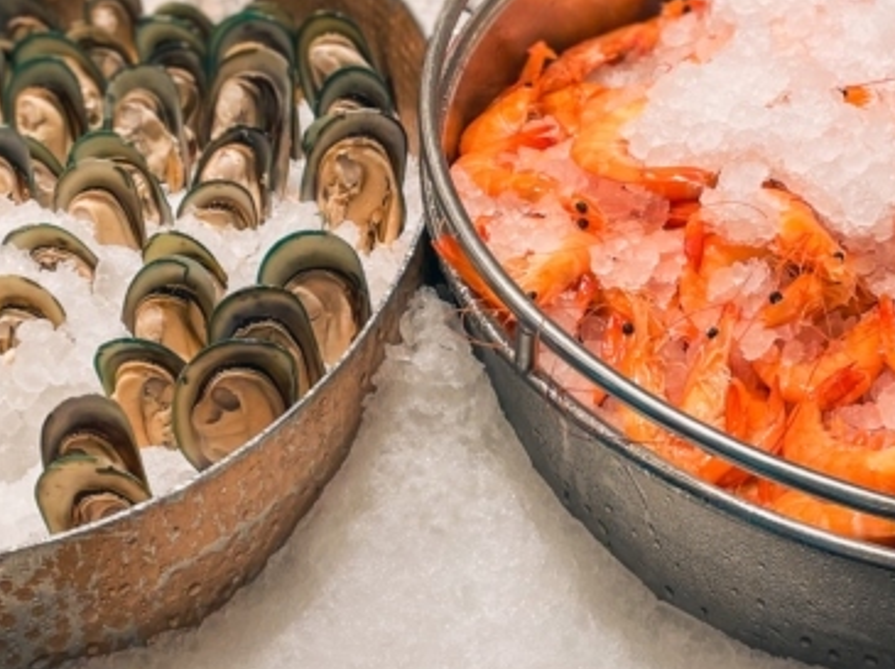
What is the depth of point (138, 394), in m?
0.610
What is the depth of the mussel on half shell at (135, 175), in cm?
71.2
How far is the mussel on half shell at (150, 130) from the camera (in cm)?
76.6
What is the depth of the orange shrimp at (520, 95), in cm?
71.8
